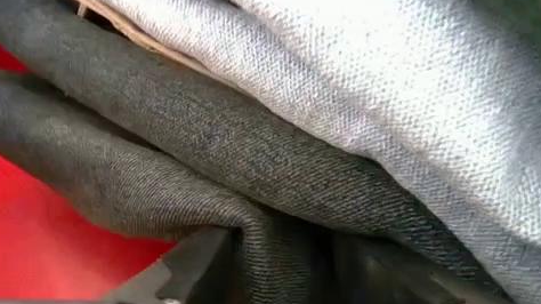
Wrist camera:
Euclidean the surface at <260, 199>–the surface at <57, 20> (cm): 8.2
the surface at <240, 301> ↔ the surface at <420, 183> distance (cm): 5.0
camera depth of the surface at <390, 292> (cm): 7.2
the surface at <420, 183> distance from lens (cm): 7.7
sensor-to-surface at <260, 199> distance (cm): 8.8
distance from camera to the surface at <2, 221> (cm): 19.9
which farther the surface at <57, 20> vs the surface at <462, 47>: surface at <57, 20>
camera depth of the surface at <240, 301> (cm): 9.0
